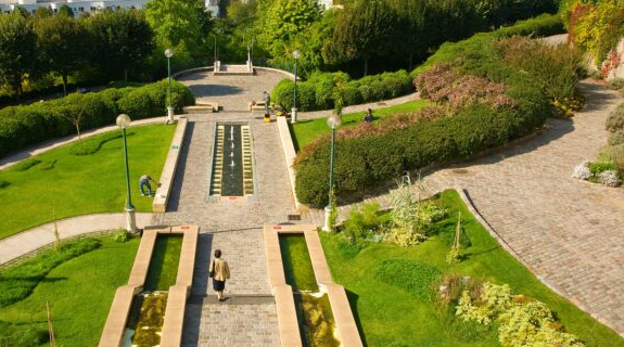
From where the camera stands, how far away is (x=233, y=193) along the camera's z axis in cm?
2160

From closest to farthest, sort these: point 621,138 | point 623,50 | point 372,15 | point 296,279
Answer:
point 296,279 → point 621,138 → point 623,50 → point 372,15

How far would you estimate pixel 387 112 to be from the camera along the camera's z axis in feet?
103

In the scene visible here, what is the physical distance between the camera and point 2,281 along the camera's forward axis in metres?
15.0

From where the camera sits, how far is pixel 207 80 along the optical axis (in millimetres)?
42359

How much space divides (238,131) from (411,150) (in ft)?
33.7

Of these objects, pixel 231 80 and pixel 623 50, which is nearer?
pixel 623 50

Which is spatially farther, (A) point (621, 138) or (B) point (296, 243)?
(A) point (621, 138)

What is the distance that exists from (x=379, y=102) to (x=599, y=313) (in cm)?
2169

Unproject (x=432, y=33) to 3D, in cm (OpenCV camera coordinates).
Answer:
(930, -1093, 4530)

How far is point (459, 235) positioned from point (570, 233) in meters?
3.48

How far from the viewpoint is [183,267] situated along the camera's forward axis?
15995 millimetres

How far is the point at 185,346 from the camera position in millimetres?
13161

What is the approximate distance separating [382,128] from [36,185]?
554 inches

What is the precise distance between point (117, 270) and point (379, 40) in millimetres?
30056

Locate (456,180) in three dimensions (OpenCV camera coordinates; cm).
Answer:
(531, 25, 2186)

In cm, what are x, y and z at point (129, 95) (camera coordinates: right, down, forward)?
(-998, -424, 3072)

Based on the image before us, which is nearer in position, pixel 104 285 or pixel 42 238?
pixel 104 285

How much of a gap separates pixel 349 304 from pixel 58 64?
3204 centimetres

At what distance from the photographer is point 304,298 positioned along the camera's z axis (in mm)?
15324

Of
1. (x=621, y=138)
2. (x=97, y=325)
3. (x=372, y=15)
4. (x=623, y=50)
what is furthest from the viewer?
(x=372, y=15)

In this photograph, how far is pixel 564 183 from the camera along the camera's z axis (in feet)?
70.8

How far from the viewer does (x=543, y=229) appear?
59.4ft
